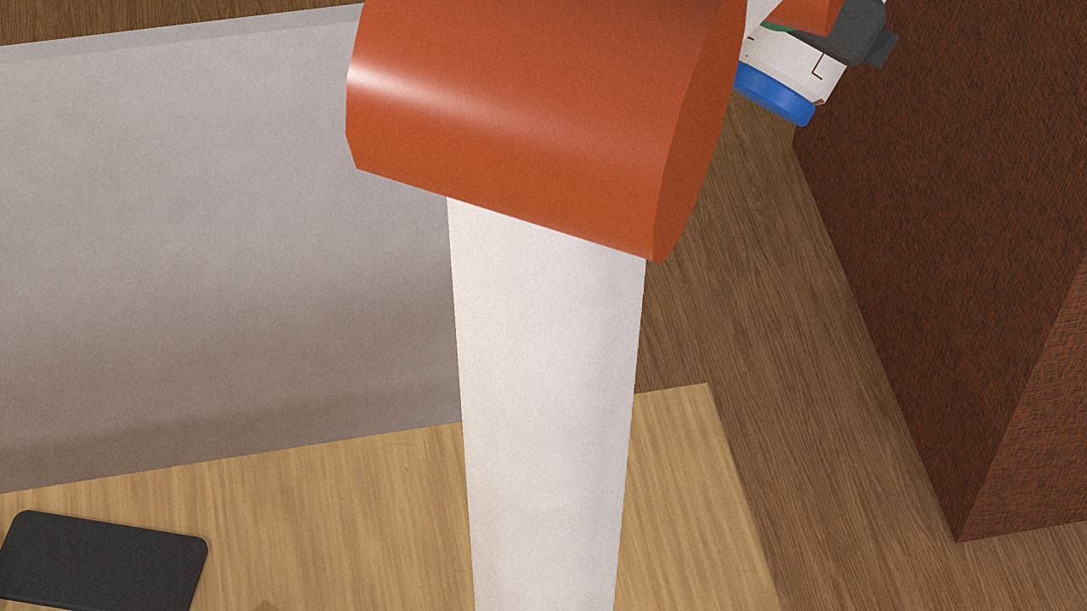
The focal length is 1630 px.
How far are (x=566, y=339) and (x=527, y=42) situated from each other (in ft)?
0.39

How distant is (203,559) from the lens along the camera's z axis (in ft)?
3.87

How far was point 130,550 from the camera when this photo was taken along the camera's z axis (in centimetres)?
118.2

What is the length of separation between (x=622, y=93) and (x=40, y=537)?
2.938 ft

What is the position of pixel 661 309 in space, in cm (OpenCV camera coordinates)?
(16.1, 0.5, 222.1)

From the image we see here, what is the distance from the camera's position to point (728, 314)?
2218 mm

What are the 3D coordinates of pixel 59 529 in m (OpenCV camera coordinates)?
(-0.354, 0.164, 1.191)

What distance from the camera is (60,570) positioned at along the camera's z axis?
3.842 feet

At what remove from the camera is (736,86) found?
1.01m

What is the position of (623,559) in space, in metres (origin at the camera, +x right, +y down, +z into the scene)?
(0.059, 0.187, 1.197)

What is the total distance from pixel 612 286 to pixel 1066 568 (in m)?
1.65

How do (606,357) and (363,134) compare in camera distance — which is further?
(606,357)

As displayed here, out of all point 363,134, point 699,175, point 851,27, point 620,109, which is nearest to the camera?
point 620,109

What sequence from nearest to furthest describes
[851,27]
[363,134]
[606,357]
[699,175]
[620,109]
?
[620,109], [363,134], [699,175], [606,357], [851,27]

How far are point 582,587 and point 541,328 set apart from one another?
0.19 meters

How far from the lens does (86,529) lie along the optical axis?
46.94 inches

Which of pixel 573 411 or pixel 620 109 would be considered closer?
pixel 620 109

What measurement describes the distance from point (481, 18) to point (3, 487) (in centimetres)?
139.1

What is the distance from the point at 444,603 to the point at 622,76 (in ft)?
2.67

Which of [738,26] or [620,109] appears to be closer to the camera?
[620,109]

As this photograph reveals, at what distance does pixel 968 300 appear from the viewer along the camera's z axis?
1855 mm

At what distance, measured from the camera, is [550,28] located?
416 millimetres

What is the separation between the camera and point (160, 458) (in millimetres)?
1692
